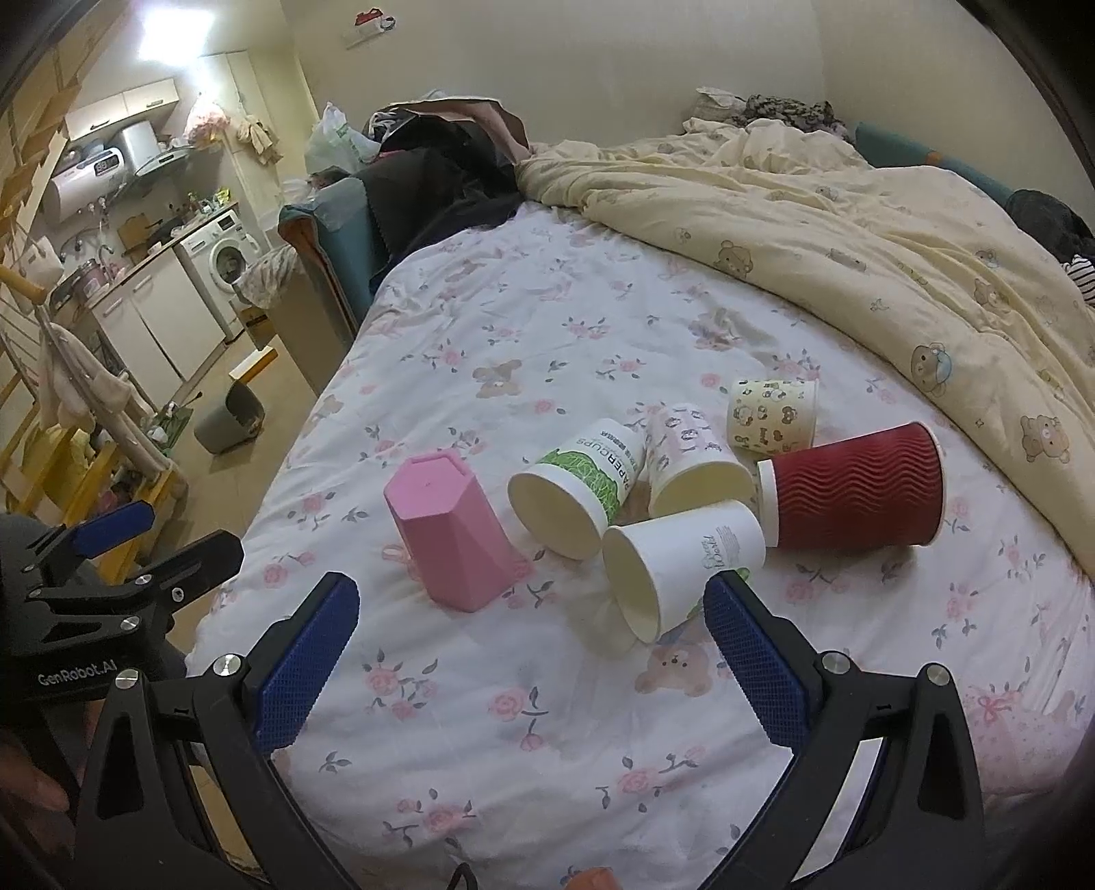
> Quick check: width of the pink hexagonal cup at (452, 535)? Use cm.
Best guess: 5.4 cm.
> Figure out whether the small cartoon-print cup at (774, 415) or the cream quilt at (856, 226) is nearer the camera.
The small cartoon-print cup, it seems.
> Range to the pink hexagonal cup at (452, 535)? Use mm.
About 218 mm.
